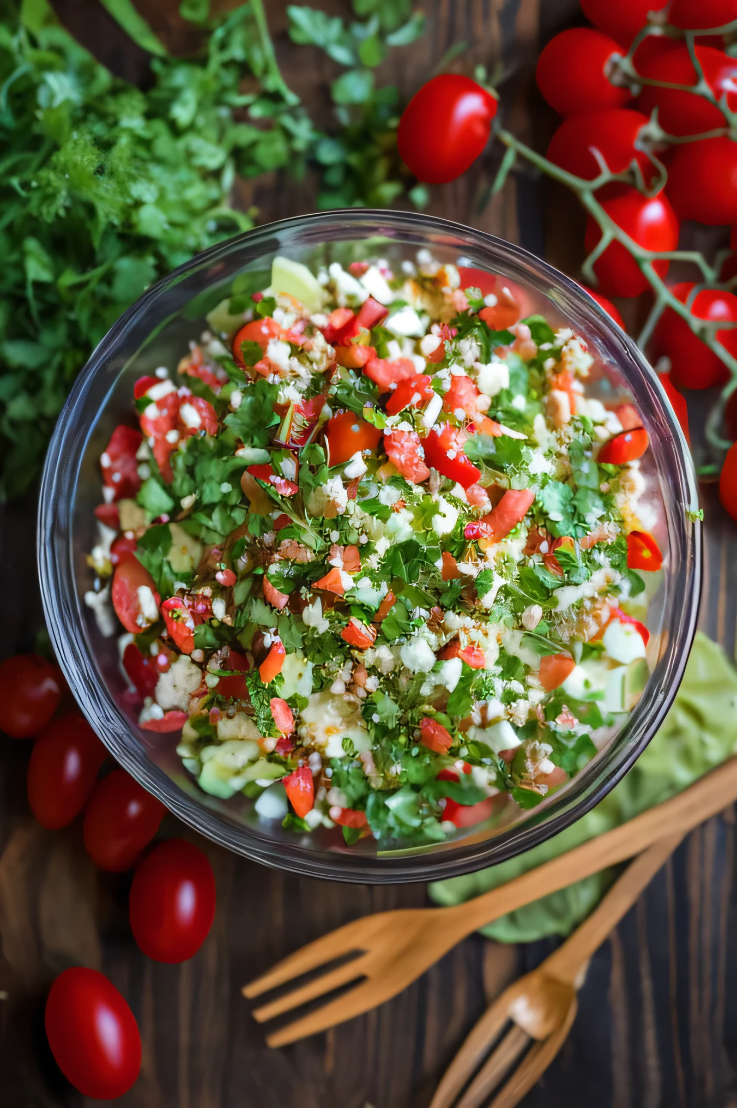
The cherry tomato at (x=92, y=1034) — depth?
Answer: 38.3 cm.
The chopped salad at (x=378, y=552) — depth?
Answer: 32.3 cm.
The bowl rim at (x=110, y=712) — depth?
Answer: 38.3 cm.
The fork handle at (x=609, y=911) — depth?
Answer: 40.9 cm.
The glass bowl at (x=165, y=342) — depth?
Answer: 40.1 cm.
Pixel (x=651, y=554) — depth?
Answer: 36.8 cm.
